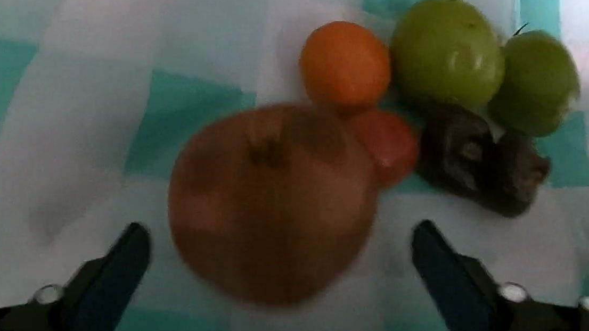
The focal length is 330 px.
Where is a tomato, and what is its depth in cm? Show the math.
Location: (390, 142)
Endpoints: (369, 109), (407, 176)
Size in pixels = sqrt((407 - 369)^2 + (176 - 109)^2) = 77 px
True size: about 3.2 cm
Depth = focal length * true size / size in pixels = 330 * 3.2 / 77 = 13.7 cm
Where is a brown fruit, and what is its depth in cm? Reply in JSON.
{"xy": [270, 206], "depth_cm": 7.5}
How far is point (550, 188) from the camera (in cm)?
13.8
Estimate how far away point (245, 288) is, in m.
0.079
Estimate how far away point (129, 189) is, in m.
0.130
